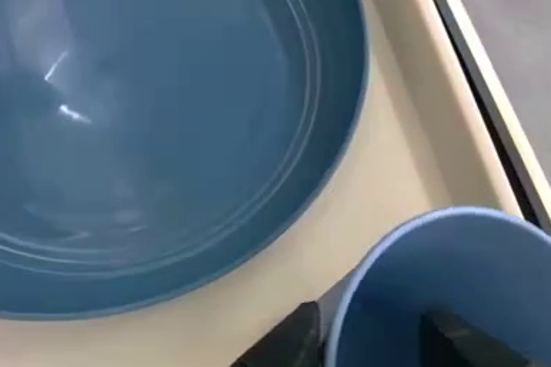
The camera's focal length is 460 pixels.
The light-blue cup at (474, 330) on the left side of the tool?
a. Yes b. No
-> b
